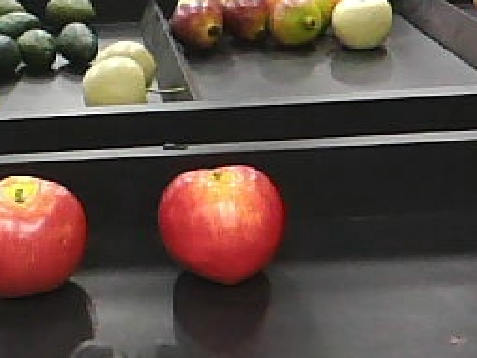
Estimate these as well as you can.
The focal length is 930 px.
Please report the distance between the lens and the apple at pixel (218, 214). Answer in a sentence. The apple at pixel (218, 214) appears at a camera distance of 27.2 in.
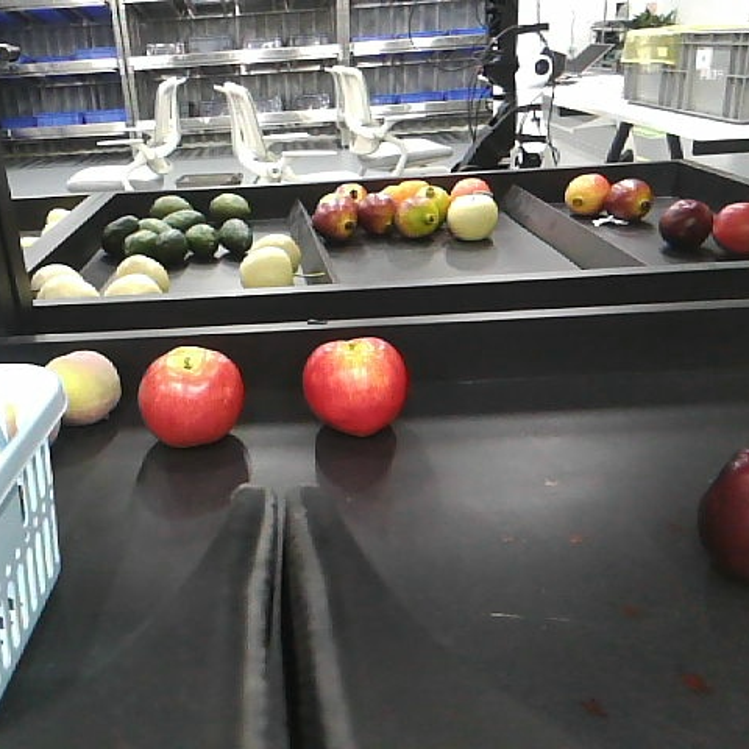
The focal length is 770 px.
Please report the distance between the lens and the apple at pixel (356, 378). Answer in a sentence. The apple at pixel (356, 378) appears at a camera distance of 27.1 in.
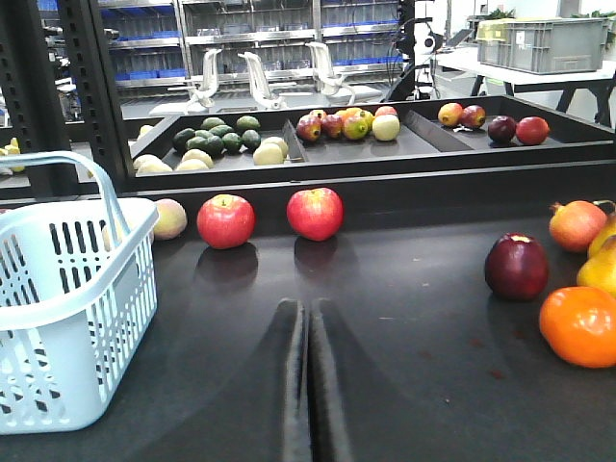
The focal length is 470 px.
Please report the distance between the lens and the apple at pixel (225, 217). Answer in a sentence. The apple at pixel (225, 217) appears at a camera distance of 30.7 in.
